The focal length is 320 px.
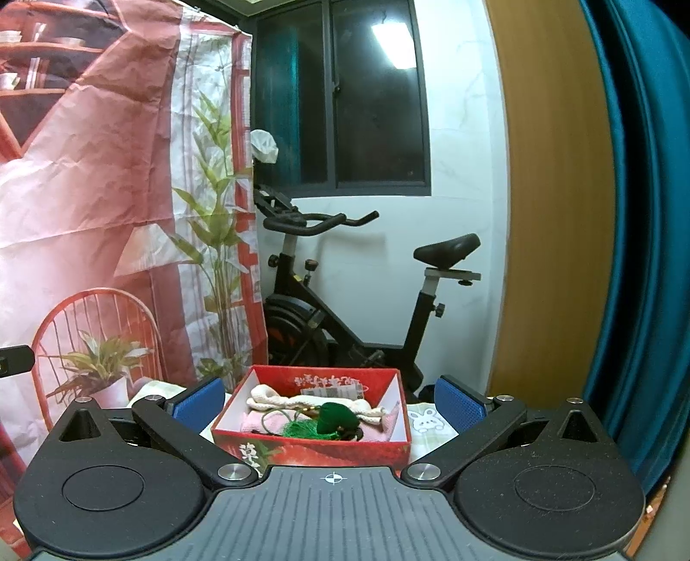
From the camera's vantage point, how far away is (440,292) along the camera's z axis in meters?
1.384

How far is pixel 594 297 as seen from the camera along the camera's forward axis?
60.9 cm

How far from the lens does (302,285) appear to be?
4.315 ft

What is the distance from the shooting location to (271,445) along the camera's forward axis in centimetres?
44.4

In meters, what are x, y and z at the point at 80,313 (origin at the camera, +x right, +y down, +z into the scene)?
(-0.592, 0.028, 0.595)

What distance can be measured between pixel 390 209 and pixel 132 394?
1231 mm

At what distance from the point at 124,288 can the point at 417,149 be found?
134.9 cm

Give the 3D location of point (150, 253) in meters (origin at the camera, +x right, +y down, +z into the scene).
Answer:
(-0.496, -0.135, 0.782)

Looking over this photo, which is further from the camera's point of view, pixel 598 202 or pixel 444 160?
pixel 444 160

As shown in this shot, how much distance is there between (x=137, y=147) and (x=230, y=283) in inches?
22.69

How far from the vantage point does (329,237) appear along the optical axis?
60.04 inches

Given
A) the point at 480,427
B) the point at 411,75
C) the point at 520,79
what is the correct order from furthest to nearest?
the point at 411,75 → the point at 520,79 → the point at 480,427

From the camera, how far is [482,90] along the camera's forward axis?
1045 mm

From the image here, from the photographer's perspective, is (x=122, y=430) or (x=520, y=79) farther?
(x=520, y=79)

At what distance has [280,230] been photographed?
3.446 ft

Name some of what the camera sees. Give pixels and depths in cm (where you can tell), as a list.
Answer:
- dark window (345, 94)
- red box (310, 448): 43.7 cm
- green tasselled plush (334, 417): 50.3 cm
- pink cloth (254, 421): 53.6 cm
- black exercise bike (321, 310): 132.6 cm
- teal curtain (638, 215)

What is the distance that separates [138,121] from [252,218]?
0.591m

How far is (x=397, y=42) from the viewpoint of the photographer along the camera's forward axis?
1.216 meters
